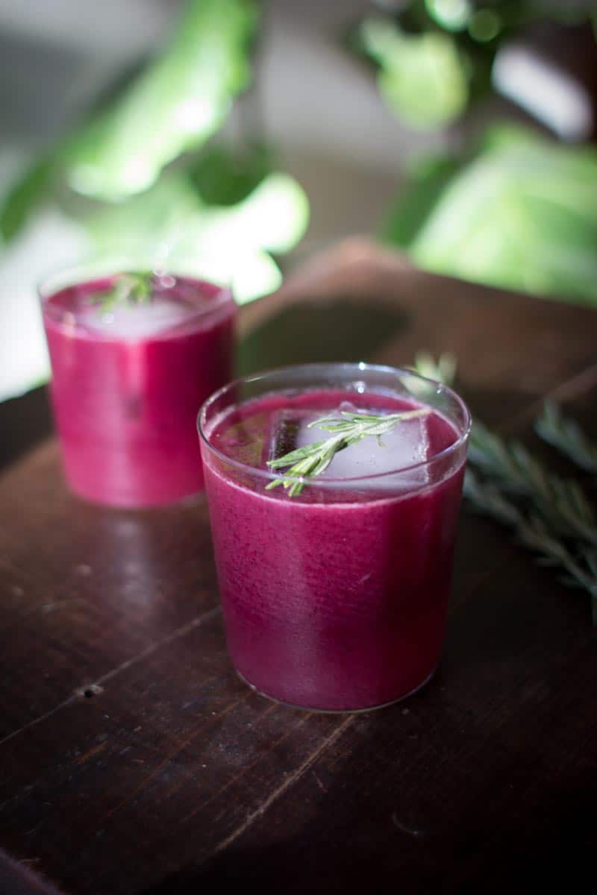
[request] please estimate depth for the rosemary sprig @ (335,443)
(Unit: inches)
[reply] About 18.3 inches.
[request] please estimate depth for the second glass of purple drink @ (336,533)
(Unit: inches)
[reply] About 17.9 inches.
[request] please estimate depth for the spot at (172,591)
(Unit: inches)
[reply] About 21.6 inches.
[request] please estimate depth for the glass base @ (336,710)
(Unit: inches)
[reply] About 19.1 inches.
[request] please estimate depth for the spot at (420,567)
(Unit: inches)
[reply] About 18.6 inches.
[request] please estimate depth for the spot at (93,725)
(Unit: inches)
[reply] About 19.0 inches.
